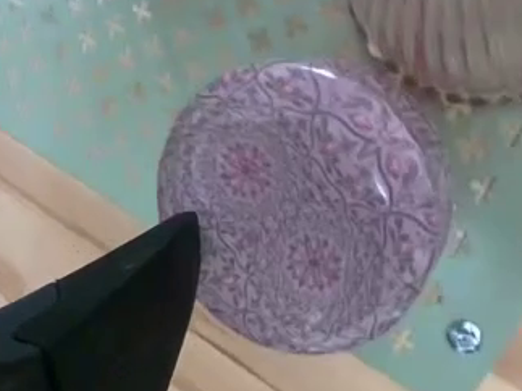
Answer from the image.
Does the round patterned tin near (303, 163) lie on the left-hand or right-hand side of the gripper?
Left

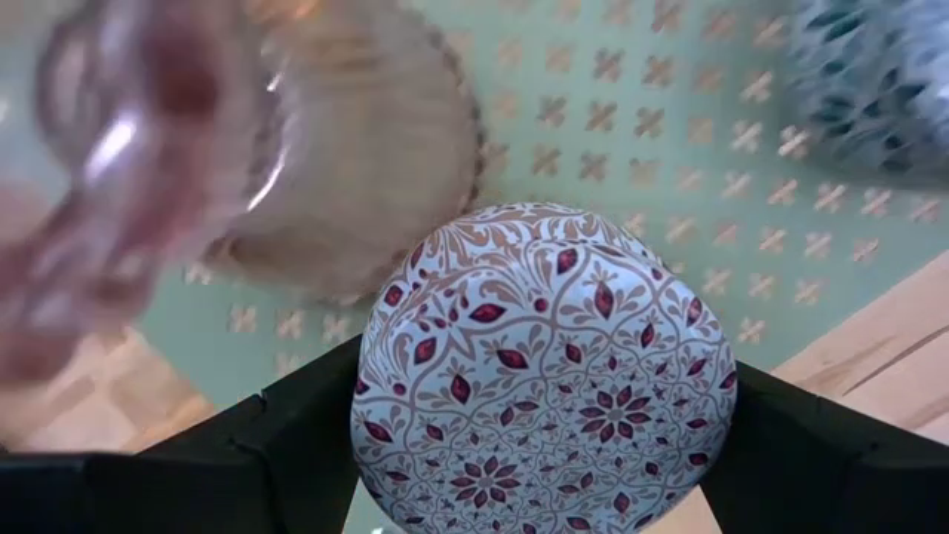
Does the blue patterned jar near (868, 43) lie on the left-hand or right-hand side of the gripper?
Right

